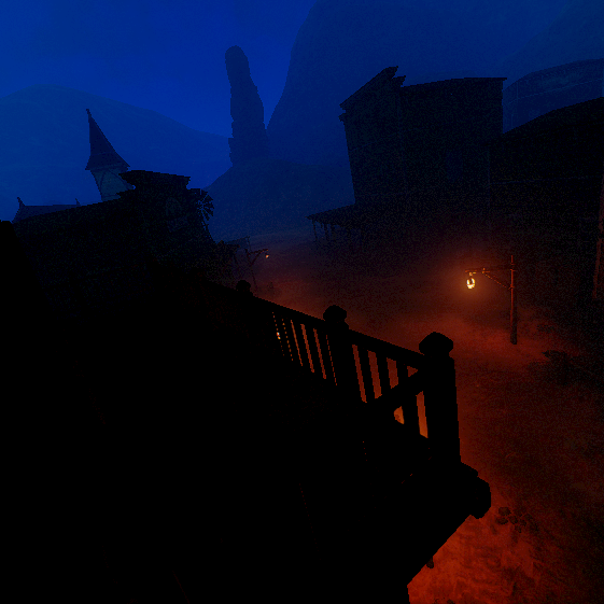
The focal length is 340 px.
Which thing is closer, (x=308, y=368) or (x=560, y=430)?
(x=308, y=368)

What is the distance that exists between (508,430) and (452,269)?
15158 mm

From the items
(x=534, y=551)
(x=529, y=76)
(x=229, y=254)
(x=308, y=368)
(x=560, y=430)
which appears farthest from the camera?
(x=529, y=76)

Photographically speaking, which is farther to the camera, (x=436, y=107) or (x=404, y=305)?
(x=436, y=107)

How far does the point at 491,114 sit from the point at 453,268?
38.7ft

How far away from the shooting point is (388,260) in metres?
25.4

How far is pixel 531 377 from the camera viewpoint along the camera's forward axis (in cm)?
1058

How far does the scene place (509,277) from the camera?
55.7ft

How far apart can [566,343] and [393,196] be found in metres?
17.5

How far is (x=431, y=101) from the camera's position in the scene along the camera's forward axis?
75.5 feet

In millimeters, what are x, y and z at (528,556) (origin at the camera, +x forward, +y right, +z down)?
(6011, 4103, 4599)

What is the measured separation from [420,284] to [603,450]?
13.9 m

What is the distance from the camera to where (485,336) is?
1351 centimetres

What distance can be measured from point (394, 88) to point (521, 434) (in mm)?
22200

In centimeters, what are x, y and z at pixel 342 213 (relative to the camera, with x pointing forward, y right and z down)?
(3073, 369, -790)

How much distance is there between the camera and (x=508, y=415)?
930 centimetres

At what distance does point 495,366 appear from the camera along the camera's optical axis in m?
11.5

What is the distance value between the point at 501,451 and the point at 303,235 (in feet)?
150

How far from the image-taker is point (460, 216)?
21.7 meters

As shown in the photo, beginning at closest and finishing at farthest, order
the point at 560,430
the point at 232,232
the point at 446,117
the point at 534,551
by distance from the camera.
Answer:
the point at 534,551
the point at 560,430
the point at 446,117
the point at 232,232

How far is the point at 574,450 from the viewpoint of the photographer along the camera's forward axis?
7.82 meters

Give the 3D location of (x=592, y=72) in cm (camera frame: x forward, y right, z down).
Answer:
(4390, 3793, -2994)

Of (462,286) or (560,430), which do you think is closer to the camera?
(560,430)
